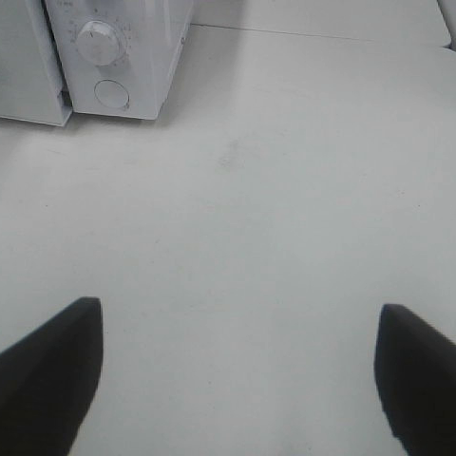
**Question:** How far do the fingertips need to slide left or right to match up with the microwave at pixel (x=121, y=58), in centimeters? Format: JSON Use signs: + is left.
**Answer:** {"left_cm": 11.3}

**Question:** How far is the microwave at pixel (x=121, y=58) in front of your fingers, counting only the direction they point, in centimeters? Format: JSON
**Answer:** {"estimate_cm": 38.8}

